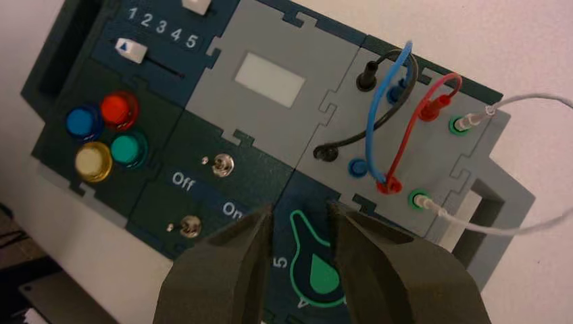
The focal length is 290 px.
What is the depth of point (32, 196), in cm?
34.7
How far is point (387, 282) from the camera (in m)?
0.077
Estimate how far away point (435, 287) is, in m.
0.069
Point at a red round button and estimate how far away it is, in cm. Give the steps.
Position in the image: (120, 106)
Edges: (110, 127), (127, 92)
Size in pixels = √((127 − 110)² + (127 − 92)²) = 39 px
Physical size ≈ 3.1 cm
Distance = focal length × physical size / size in pixels = 290 × 3.1 / 39 = 23.1 cm
